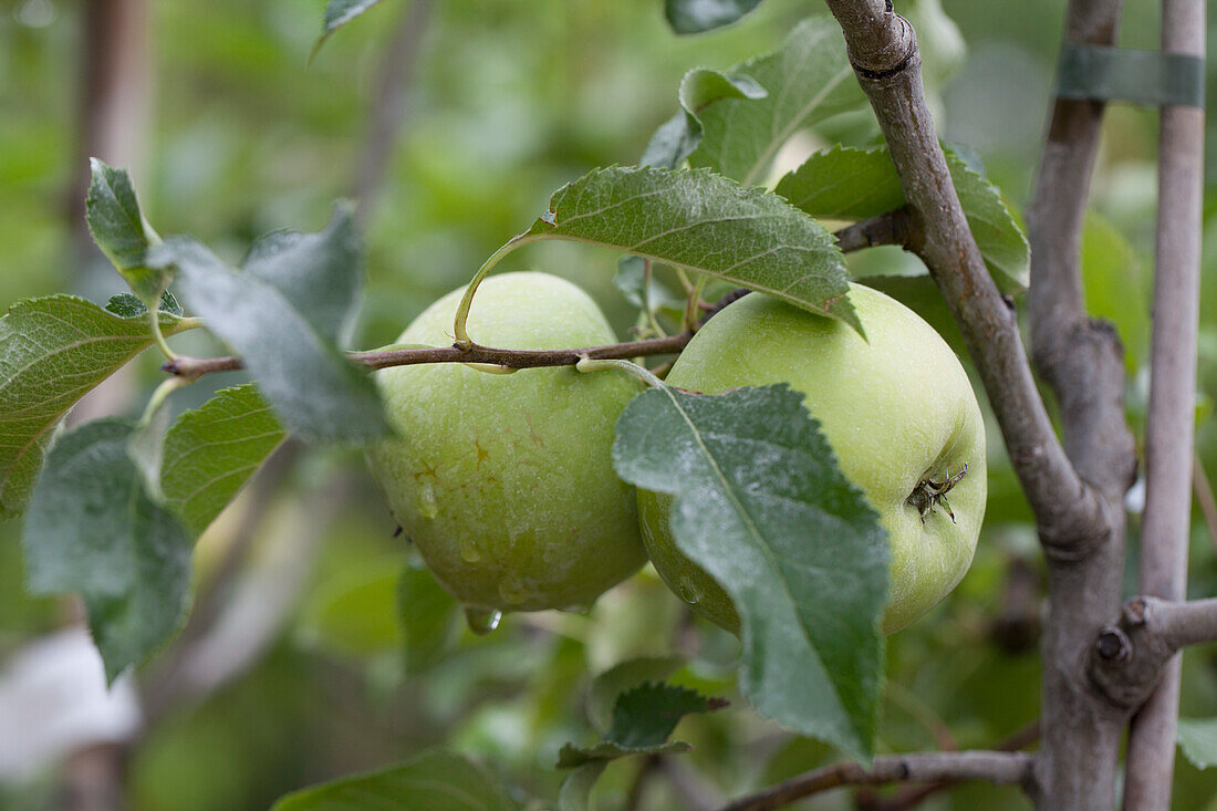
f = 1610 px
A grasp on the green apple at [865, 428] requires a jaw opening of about 7.2 centimeters.
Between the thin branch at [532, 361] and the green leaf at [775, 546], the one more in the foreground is the green leaf.
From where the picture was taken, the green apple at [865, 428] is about 33.1 centimeters away.
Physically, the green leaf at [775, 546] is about 7.5 centimeters in length.
